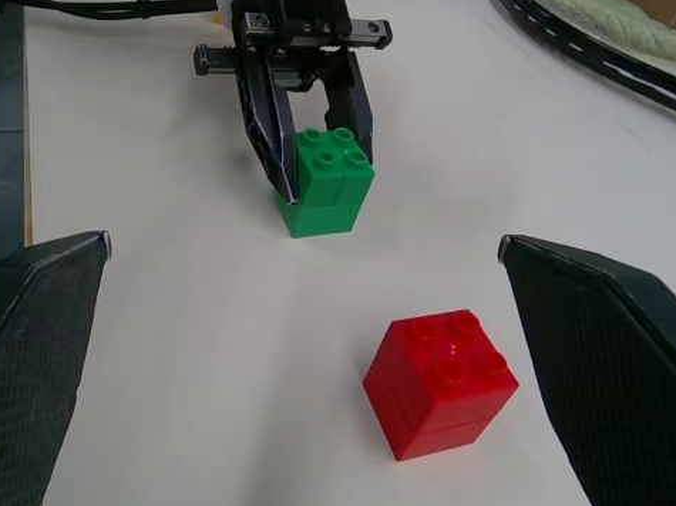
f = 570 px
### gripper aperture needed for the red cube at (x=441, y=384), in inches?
1.8

